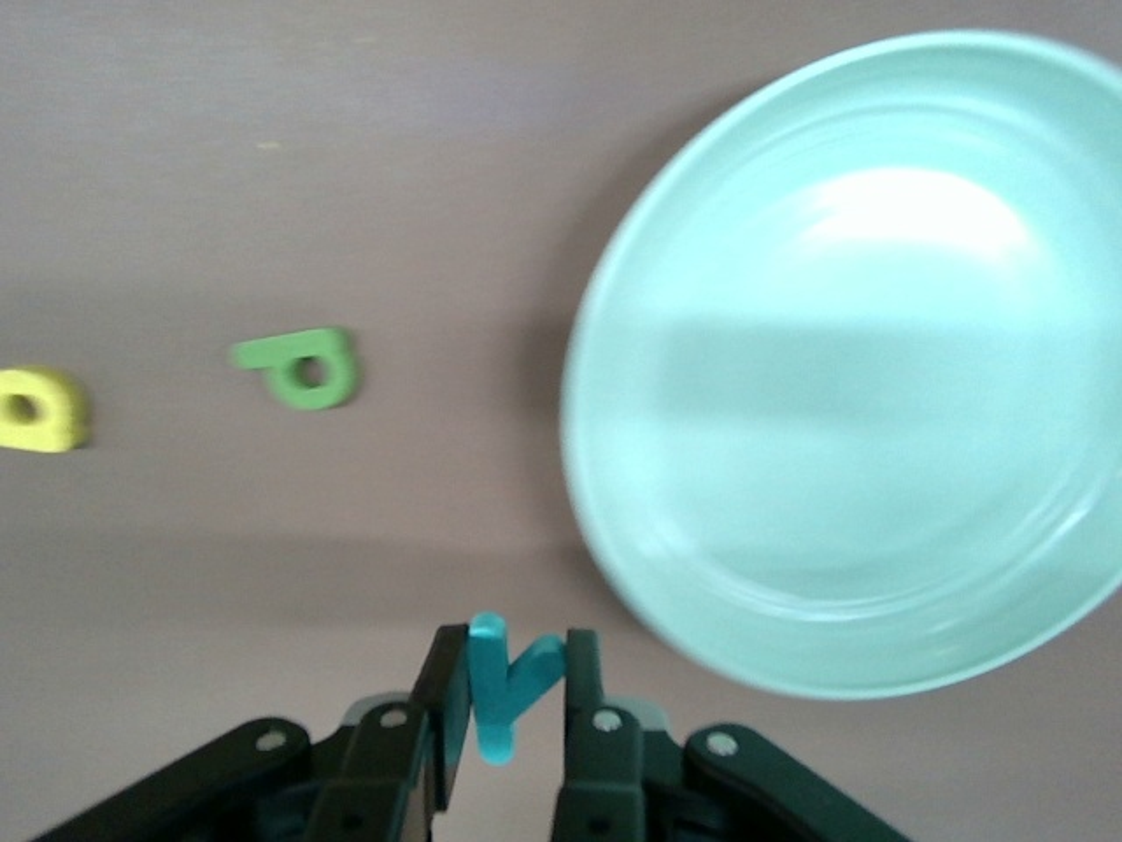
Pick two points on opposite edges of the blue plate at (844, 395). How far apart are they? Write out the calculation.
Actual span ~ 19.5 cm
Edge pixels: (842, 53), (842, 697)
Span in the image = 697 - 53 = 644 px
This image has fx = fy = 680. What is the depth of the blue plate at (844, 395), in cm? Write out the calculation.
Distance from the camera = focal length * actual span / span in the image = 680 * 19.5 / 644 = 20.6 cm
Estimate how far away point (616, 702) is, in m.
0.124
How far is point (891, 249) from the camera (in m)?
0.205
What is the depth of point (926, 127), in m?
0.191
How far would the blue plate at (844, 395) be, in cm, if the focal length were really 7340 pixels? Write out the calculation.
Distance from the camera = focal length * actual span / span in the image = 7340 * 19.5 / 644 = 222.3 cm
